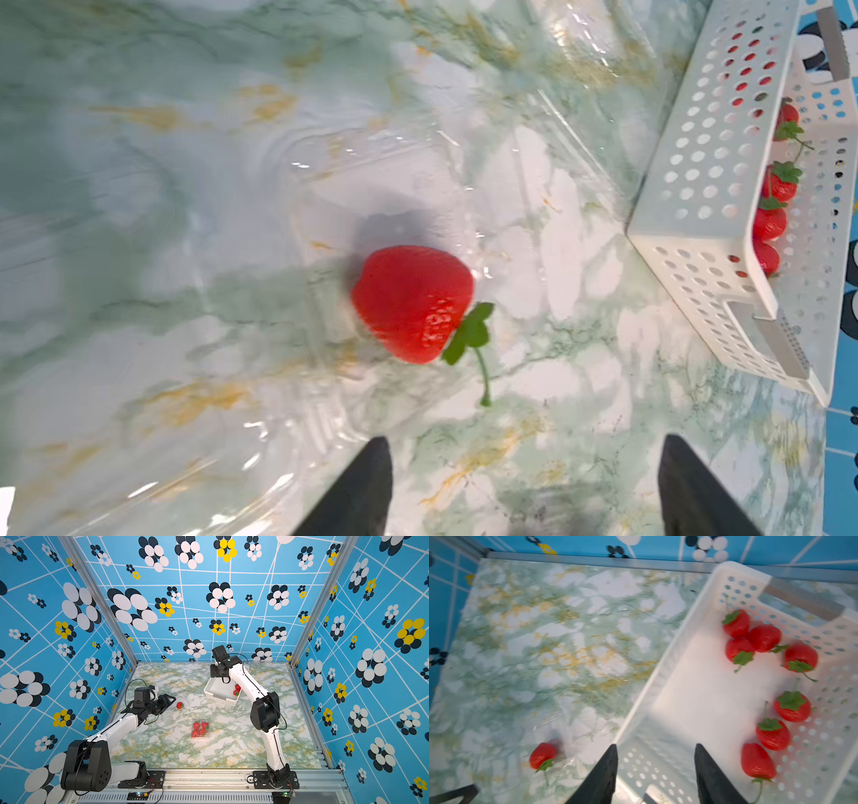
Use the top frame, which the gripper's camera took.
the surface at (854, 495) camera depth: 60.9 cm
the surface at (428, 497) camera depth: 21.5 cm
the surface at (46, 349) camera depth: 14.5 cm
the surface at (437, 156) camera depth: 20.3 cm
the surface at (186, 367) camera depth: 16.2 cm
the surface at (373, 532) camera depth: 9.8 cm
